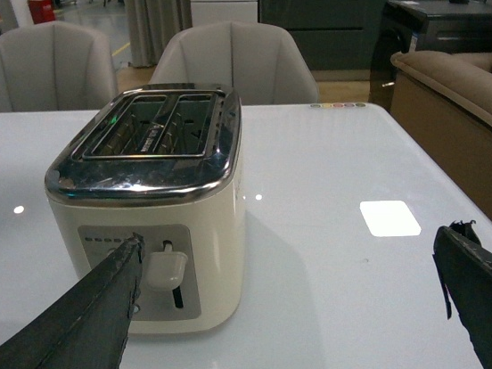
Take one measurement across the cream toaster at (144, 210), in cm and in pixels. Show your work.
Real size ≈ 27.4 cm
Endpoints: (141, 86), (148, 333)
Apparent size = √((148 − 141)² + (333 − 86)²) = 247 px
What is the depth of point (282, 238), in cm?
48.2
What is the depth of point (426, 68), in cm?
152.2
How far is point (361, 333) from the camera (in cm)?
36.0
